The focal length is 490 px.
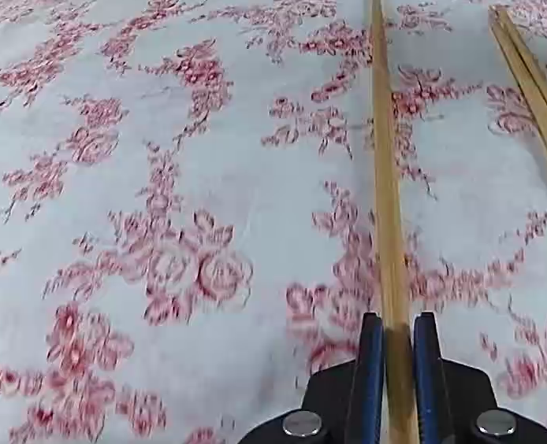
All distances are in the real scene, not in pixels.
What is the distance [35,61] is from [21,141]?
0.219 feet

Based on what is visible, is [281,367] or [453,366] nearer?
[453,366]

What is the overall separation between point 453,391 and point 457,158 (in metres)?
0.097

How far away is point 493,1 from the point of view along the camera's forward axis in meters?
0.222

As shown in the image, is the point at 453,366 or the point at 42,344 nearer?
the point at 453,366

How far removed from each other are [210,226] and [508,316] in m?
0.093

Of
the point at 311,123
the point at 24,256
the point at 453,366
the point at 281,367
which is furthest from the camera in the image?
the point at 311,123

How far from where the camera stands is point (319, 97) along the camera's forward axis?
0.605 ft

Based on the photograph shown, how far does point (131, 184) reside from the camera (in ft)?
0.546

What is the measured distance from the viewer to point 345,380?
0.093 m

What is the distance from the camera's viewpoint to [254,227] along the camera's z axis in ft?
0.491

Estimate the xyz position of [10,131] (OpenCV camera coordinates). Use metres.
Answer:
(-0.121, -0.038, 0.193)

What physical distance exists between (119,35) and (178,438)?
0.199m

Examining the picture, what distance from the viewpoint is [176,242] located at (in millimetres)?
149

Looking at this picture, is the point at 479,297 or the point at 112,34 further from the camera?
the point at 112,34

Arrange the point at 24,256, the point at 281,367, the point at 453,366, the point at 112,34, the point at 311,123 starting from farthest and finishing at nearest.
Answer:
1. the point at 112,34
2. the point at 311,123
3. the point at 24,256
4. the point at 281,367
5. the point at 453,366

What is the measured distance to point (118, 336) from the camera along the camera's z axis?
132 mm

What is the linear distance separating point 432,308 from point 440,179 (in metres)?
0.048

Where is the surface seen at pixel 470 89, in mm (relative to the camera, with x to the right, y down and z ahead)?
(78, -55, 180)

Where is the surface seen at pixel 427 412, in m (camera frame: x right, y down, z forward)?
(0.026, 0.035, 0.080)

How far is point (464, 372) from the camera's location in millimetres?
89

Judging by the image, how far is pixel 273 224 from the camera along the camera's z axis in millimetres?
149

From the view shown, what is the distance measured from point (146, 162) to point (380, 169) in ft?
0.274
